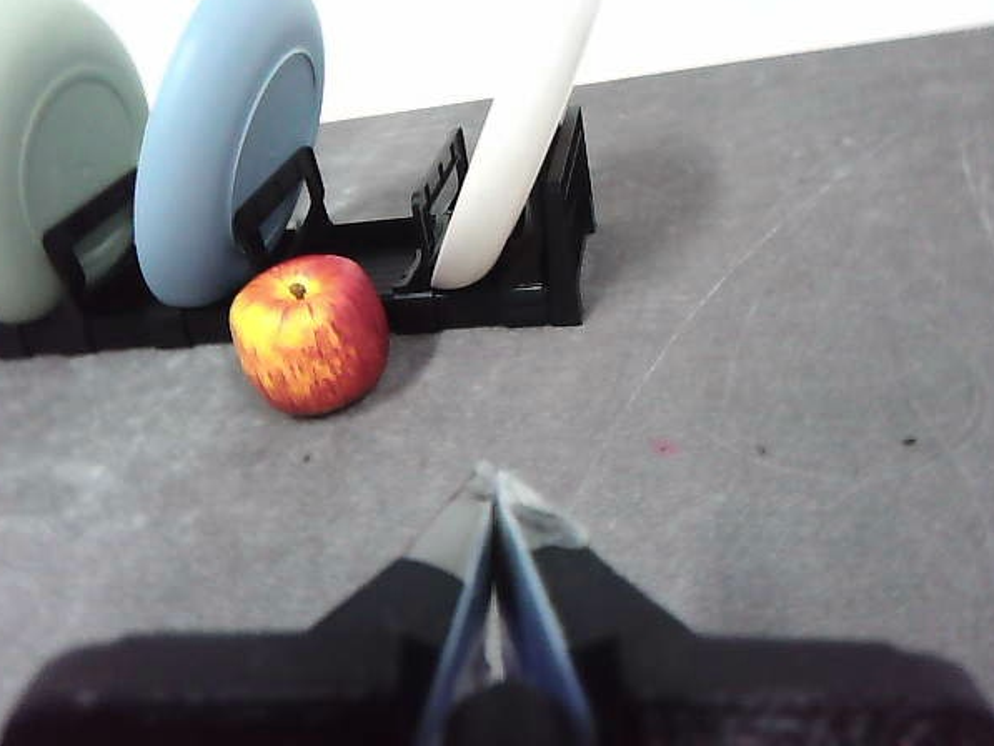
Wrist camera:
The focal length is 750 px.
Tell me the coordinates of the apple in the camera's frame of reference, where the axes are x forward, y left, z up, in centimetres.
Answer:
(32.8, 8.1, 0.4)
